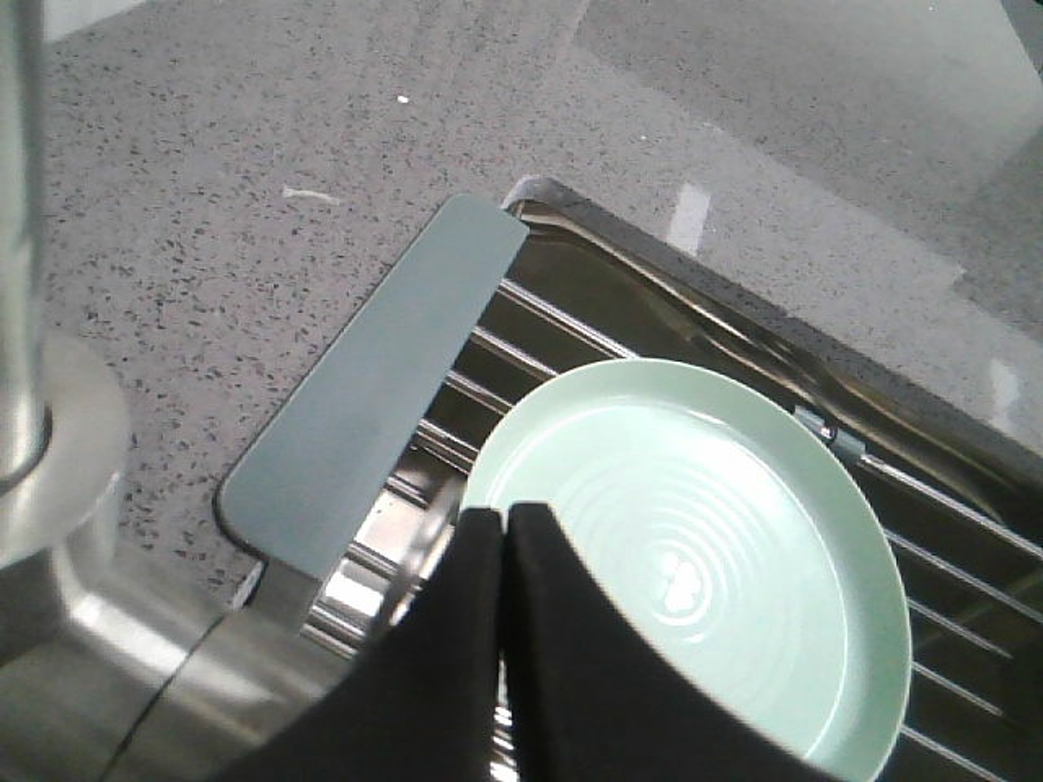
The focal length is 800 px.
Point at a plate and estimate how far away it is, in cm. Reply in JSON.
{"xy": [729, 536], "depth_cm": 35.4}
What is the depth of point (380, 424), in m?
0.266
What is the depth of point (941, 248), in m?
0.519
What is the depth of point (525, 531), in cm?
10.4
